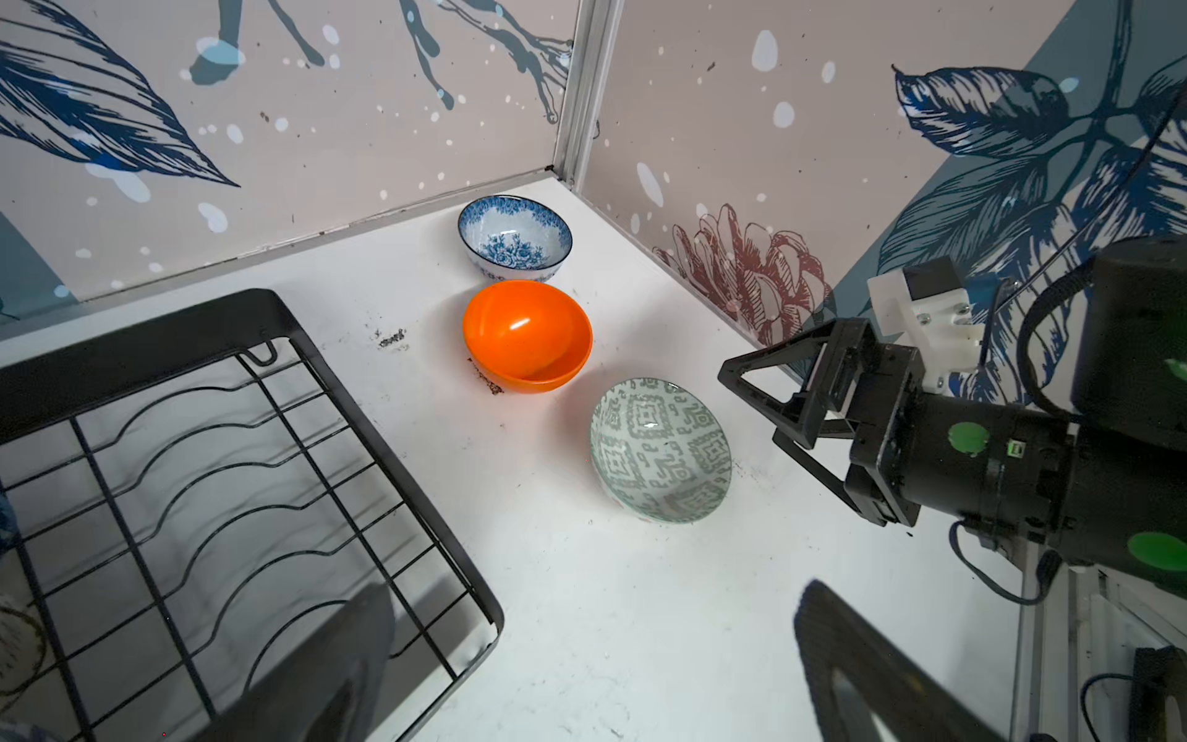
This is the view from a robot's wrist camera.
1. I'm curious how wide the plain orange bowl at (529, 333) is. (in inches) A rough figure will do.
4
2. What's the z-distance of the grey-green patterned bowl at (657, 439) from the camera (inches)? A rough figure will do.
15
